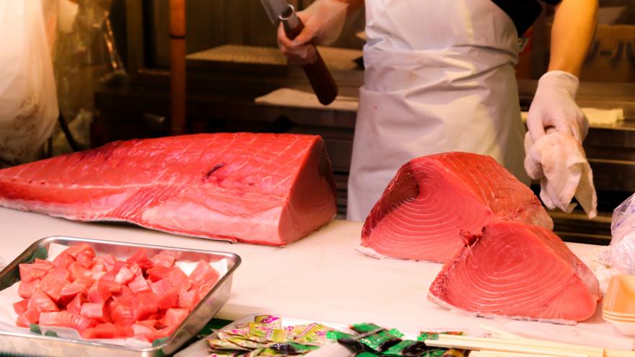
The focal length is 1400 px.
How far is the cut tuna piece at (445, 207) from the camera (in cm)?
202.6
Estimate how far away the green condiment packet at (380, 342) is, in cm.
168.8
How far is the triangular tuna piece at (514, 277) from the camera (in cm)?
182.2
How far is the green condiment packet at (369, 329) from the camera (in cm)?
172.8
